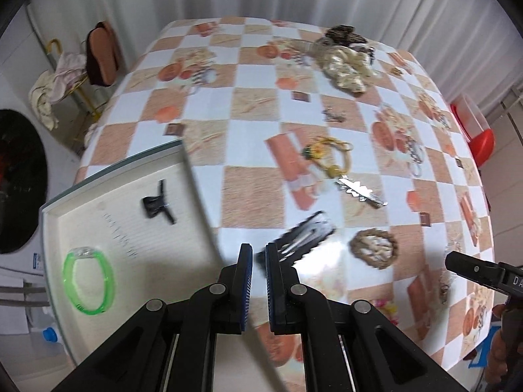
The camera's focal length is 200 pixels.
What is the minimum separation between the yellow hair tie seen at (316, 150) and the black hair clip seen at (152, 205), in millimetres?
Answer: 180
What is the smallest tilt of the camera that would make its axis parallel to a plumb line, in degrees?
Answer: 22
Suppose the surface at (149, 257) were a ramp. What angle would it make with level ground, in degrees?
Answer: 1
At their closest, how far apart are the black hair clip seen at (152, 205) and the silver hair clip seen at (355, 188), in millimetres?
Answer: 203
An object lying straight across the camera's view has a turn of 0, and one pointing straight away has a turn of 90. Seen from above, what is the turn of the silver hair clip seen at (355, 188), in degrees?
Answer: 28
